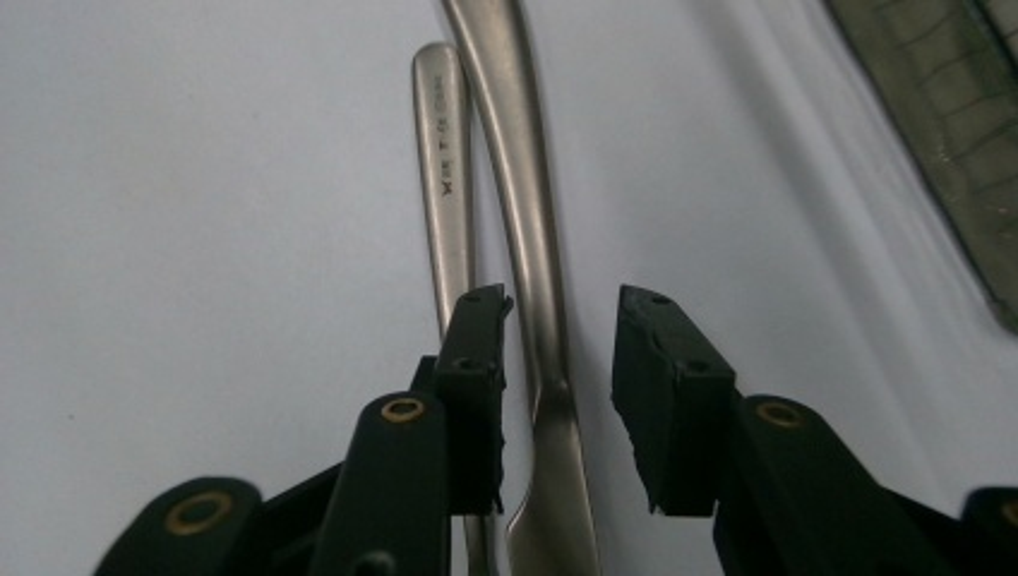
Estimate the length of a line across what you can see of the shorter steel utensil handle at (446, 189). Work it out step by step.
Physical span ≈ 1.1 cm
Edges: (423, 192), (469, 188)
Span in pixels = √((469 - 423)² + (192 - 188)²) = 46 px
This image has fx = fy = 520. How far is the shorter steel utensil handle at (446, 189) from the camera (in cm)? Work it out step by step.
Depth = focal length × physical span / span in pixels = 520 × 1.1 / 46 = 12.4 cm
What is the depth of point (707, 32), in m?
0.127
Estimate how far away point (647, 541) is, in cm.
12.2
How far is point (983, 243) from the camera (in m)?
0.118
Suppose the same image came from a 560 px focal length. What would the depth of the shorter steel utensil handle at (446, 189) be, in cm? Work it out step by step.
Depth = focal length × physical span / span in pixels = 560 × 1.1 / 46 = 13.4 cm
